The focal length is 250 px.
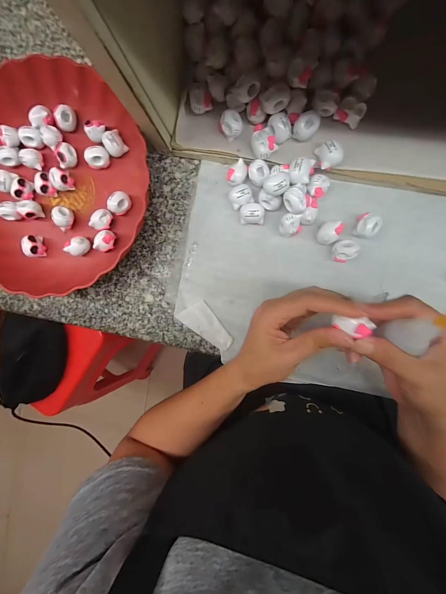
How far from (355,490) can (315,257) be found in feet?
0.695

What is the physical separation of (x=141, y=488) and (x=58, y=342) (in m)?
0.497

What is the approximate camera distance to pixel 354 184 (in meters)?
0.257

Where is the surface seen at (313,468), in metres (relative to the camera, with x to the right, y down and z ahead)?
(0.077, 0.146, 0.213)

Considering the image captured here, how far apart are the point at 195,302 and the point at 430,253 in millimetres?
254

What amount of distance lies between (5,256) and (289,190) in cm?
33.1

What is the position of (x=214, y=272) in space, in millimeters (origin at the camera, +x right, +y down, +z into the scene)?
(-9, -28, 289)

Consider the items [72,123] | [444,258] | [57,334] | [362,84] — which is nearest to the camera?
[362,84]

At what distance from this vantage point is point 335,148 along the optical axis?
231 mm

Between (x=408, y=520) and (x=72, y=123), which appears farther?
(x=72, y=123)

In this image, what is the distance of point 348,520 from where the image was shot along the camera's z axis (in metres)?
0.181

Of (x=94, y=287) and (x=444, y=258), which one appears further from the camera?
(x=94, y=287)

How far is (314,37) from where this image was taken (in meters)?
0.227

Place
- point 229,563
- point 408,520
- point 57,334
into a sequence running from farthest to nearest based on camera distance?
point 57,334, point 408,520, point 229,563

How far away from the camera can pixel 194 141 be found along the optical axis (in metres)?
0.262

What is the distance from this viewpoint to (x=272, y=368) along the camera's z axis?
21.0cm

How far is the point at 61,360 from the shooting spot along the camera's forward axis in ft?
2.026

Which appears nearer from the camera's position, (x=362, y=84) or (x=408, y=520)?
(x=408, y=520)

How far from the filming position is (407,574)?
6.18 inches

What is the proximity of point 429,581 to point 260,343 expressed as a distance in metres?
0.175

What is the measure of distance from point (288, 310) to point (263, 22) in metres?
0.263

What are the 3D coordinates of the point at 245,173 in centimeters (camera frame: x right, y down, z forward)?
(2.4, -13.1, 26.5)

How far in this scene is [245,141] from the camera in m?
0.262
